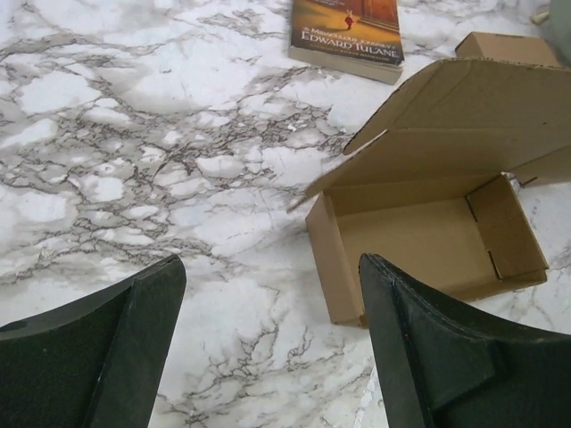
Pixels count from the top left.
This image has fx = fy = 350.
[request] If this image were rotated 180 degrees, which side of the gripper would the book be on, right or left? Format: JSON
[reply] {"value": "left"}
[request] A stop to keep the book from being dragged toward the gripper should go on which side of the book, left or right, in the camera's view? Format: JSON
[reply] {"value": "left"}
